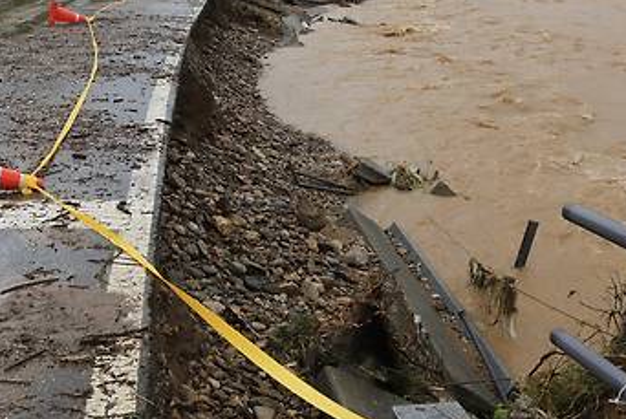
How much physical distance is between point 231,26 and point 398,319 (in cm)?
1303

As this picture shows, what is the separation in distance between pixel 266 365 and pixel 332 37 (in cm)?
1813

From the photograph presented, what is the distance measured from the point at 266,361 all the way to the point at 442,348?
196 centimetres

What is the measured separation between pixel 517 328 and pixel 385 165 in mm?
3911

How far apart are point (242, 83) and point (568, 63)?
8713 millimetres

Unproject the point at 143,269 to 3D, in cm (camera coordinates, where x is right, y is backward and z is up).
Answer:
(-85, -386, -30)

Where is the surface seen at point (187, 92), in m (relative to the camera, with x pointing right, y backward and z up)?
(-1.36, -8.27, 1.28)

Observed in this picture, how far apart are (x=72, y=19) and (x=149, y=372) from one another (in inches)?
432

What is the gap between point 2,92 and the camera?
7712 millimetres

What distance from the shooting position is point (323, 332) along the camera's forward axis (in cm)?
443

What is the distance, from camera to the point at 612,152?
10.2m

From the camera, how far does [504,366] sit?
4.76 meters

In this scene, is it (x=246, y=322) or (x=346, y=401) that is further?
(x=246, y=322)

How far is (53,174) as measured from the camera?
5.25 metres

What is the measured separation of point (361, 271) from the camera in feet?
19.3

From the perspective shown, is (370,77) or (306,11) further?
(306,11)

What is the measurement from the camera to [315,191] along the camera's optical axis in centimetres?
809

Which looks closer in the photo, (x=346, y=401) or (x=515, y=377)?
(x=346, y=401)

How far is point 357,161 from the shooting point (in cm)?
907

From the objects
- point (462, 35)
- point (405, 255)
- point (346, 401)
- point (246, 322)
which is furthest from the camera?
point (462, 35)

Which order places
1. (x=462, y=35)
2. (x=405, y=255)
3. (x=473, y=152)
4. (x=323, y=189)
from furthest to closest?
(x=462, y=35) > (x=473, y=152) > (x=323, y=189) > (x=405, y=255)

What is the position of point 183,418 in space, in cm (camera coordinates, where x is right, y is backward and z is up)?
(-52, -312, -84)

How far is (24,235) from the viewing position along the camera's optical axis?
4.24 m
